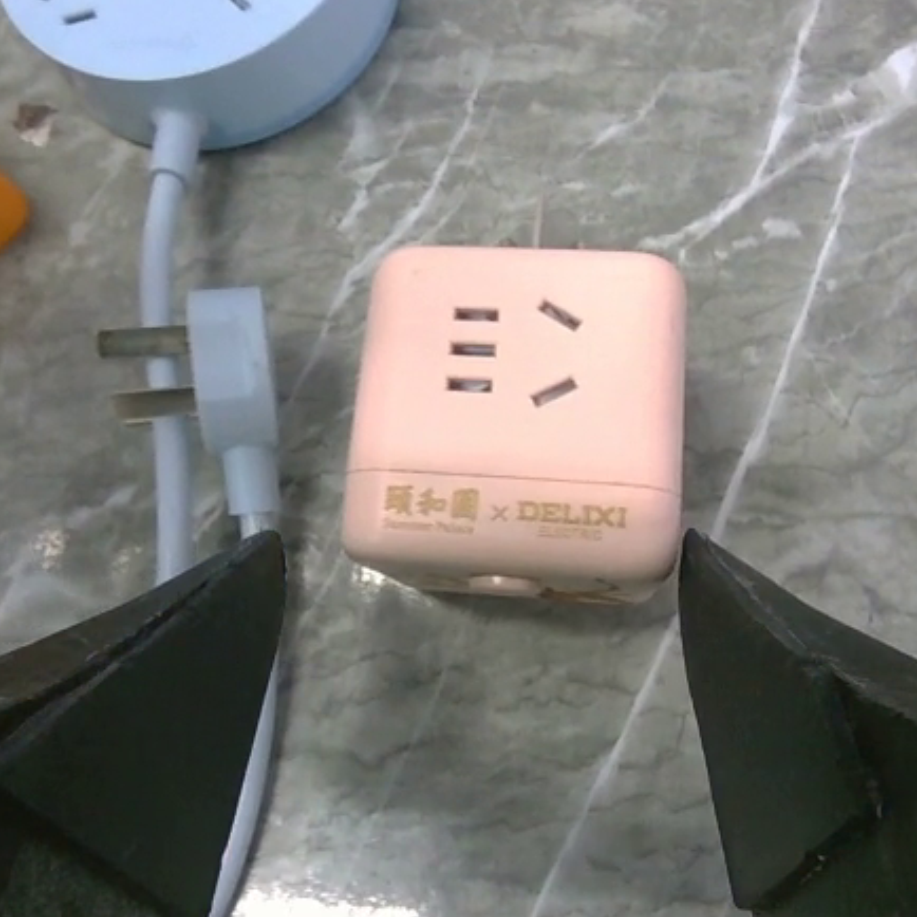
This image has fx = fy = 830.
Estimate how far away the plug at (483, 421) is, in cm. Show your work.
True size ≈ 5.5 cm
Opposite edges: (353, 416), (680, 429)
Apparent size = √((680 - 353)² + (429 - 416)²) = 327 px
Depth = focal length × true size / apparent size = 830 × 5.5 / 327 = 14.0 cm
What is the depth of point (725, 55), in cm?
21.6
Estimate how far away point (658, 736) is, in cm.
17.7
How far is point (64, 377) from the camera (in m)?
0.21
